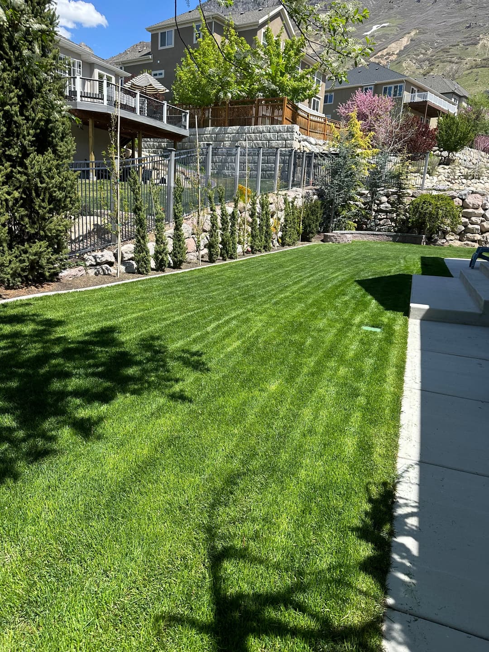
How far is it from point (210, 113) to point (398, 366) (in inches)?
905

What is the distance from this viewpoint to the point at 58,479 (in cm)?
283

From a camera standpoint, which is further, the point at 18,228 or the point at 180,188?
the point at 180,188

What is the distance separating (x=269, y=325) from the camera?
6.15 metres

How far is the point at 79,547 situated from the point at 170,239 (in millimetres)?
9933

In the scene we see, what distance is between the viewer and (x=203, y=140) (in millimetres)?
24516

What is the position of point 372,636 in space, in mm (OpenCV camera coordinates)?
(572, 1388, 1972)

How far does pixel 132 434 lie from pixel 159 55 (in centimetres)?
3822

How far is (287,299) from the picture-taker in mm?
7609

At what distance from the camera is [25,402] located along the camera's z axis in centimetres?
364

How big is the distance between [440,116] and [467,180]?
13.4 metres

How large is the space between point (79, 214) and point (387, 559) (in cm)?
838

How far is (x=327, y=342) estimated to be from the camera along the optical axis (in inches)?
220

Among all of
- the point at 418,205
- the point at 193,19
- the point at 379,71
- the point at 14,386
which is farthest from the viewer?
the point at 379,71

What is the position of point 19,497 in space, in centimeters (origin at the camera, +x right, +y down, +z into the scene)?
(-135, 103, 265)

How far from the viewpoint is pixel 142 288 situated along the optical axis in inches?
320

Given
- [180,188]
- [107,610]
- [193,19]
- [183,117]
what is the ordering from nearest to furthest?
[107,610] < [180,188] < [183,117] < [193,19]

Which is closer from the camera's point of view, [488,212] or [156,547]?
[156,547]

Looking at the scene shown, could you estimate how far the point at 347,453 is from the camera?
3291 mm

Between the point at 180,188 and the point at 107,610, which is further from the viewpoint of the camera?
the point at 180,188

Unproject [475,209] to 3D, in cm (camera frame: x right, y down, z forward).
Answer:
(987, -496, 1881)

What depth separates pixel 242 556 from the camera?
234 centimetres

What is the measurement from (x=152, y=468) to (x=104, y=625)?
43.5 inches
